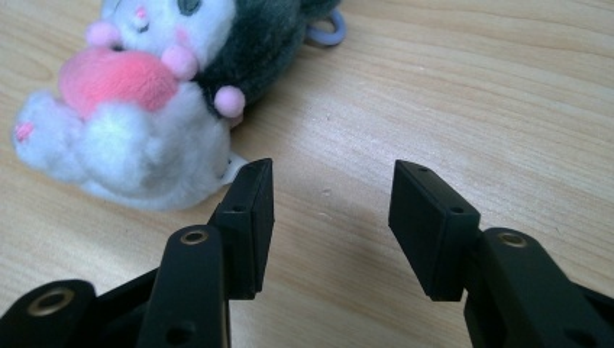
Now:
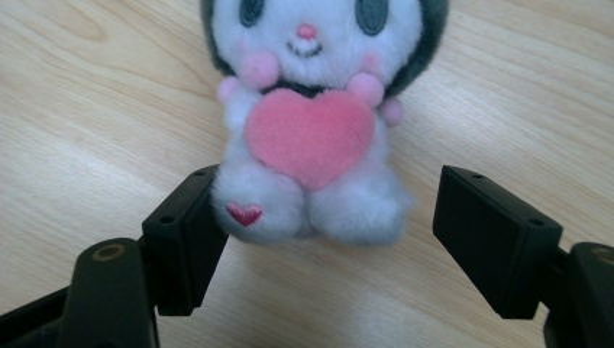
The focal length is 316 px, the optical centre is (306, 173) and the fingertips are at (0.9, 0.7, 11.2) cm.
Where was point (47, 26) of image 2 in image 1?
[4, 74]
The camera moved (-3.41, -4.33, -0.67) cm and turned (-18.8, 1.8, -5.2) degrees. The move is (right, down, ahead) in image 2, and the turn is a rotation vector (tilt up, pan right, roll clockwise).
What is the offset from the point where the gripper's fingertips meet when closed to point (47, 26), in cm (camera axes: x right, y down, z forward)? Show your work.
In image 1: (4, 74)
Lens distortion: small
With the camera's turn undone = (4, 74) rotated by (18.8, -1.8, 5.2) degrees = (-63, -102)
Shift in y = -102 − 26 = -128 px
Pixels from centre = -102 − 173 = -275 px
Depth = (focal length × move down − pixels from centre × move ahead) ÷ shift = (316 × (-4.33) − (-275) × (-0.67)) ÷ (-128) = (-1368.28 − 184.25) ÷ (-128) = -1552.53 ÷ (-128) = 12.1 cm
Right of the camera = (x − centre x) × depth ÷ focal length = (47 − 306) × 12.1 ÷ 316 = -9.9 cm
Down from the camera = (y − centre y) × depth ÷ focal length = (26 − 173) × 12.1 ÷ 316 = -5.6 cm
From the fingertips = (right, down, depth) − fingertips = (-9.9, -5.6, 12.1) − (0.9, 0.7, 11.2) = (-10.8, -6.3, 0.9) cm
Would closing now pinch that exact spot? no
